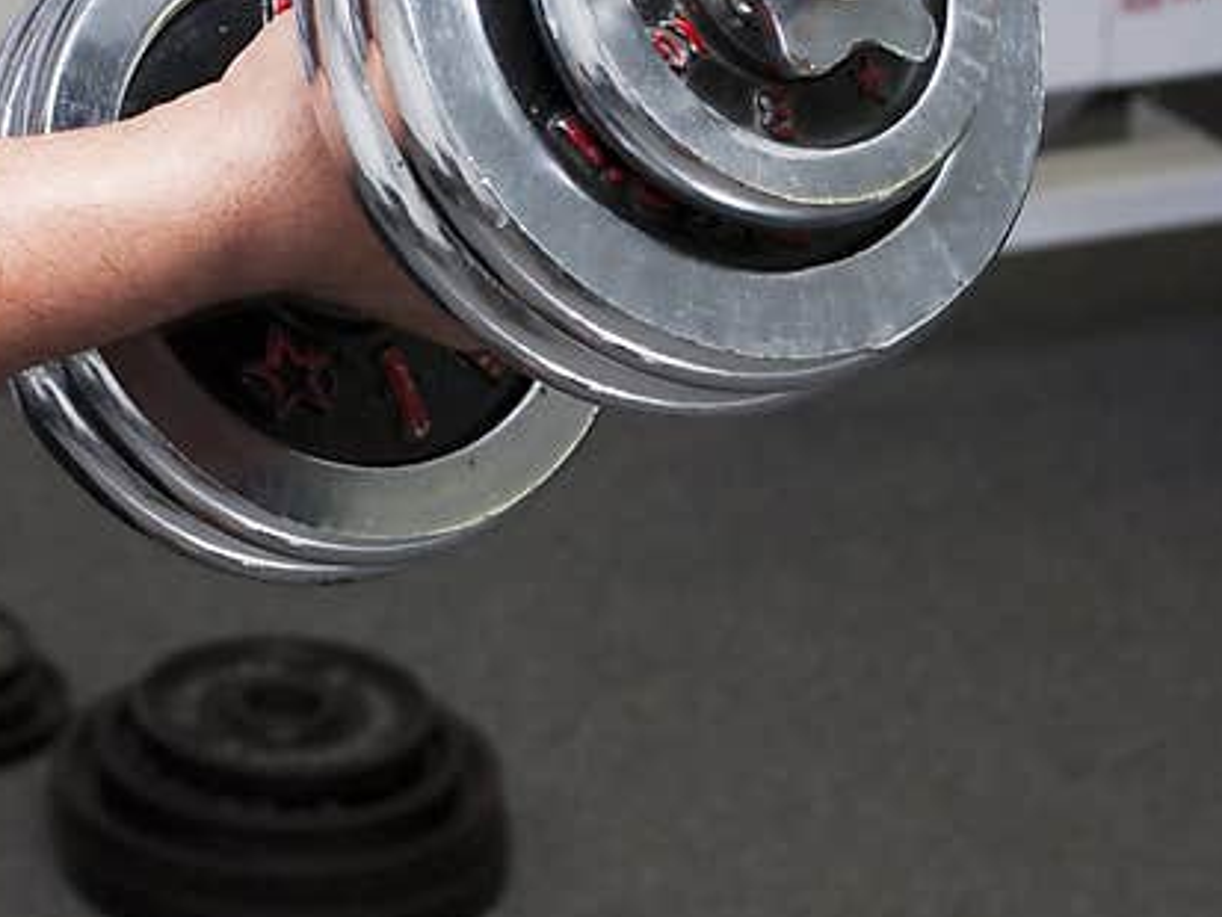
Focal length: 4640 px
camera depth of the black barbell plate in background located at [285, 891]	241.8 cm.
